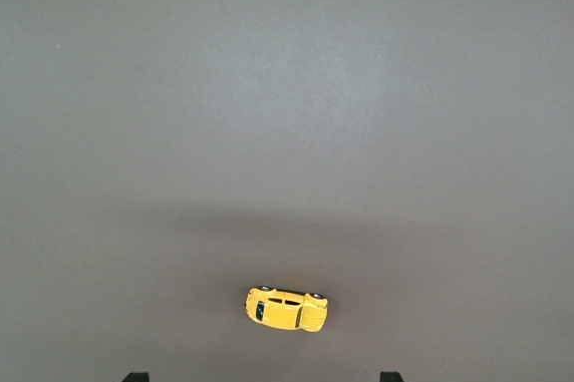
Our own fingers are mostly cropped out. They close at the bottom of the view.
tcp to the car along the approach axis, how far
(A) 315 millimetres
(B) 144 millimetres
(A) 315 millimetres
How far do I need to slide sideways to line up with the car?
Right: 4 millimetres
